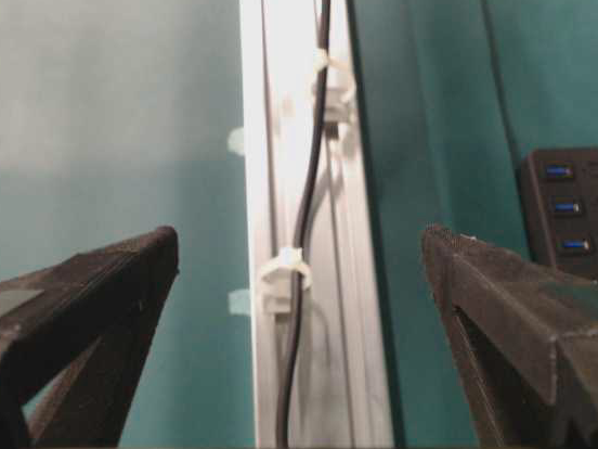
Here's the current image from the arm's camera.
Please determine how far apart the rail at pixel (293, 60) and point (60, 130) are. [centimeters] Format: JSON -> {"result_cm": 13.7}
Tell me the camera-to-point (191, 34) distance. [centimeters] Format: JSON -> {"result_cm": 42.4}
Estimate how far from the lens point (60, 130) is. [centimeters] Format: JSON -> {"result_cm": 39.6}
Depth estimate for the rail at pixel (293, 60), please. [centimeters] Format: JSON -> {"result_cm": 40.3}
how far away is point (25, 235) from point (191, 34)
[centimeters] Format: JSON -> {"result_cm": 15.3}
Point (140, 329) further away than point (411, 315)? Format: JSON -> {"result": false}
